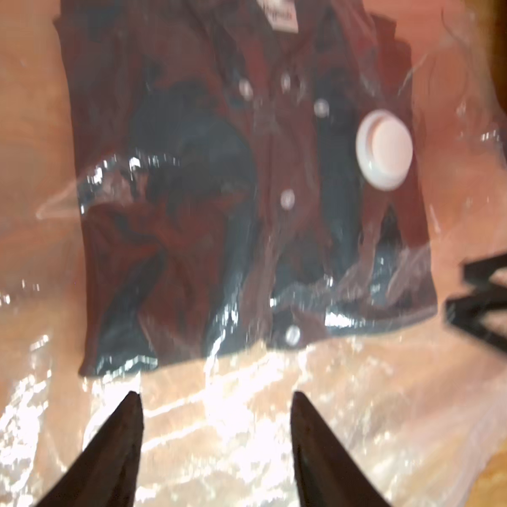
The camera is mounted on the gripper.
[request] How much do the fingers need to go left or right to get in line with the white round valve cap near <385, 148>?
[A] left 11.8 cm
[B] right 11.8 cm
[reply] B
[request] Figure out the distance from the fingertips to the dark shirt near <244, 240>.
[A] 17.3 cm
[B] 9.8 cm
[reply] B
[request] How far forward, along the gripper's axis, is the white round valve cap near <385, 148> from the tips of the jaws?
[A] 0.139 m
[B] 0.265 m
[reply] A
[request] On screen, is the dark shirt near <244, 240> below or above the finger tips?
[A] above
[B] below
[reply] A
